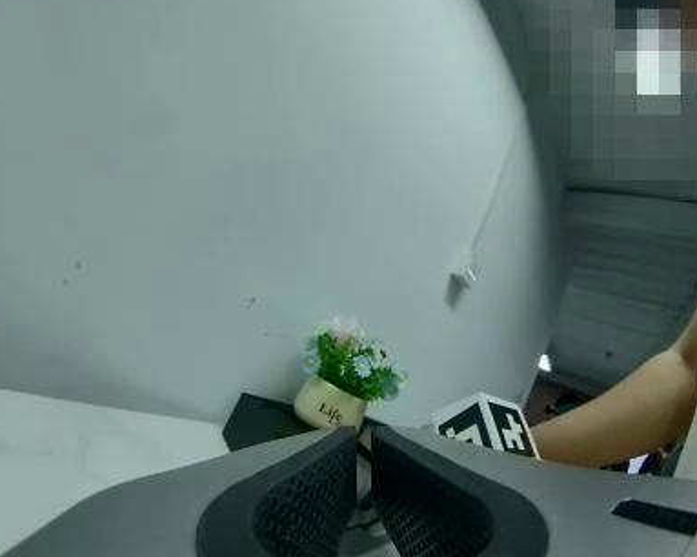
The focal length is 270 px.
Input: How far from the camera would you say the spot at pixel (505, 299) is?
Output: The spot at pixel (505, 299) has a depth from the camera of 112.2 cm.
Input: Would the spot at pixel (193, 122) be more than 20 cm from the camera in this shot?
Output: Yes
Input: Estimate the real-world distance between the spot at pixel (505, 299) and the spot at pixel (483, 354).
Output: The real-world distance between the spot at pixel (505, 299) and the spot at pixel (483, 354) is approximately 26.6 cm.
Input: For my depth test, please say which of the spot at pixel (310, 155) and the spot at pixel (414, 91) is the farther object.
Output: Of the pair the spot at pixel (310, 155) and the spot at pixel (414, 91), the one farther out is the spot at pixel (414, 91).
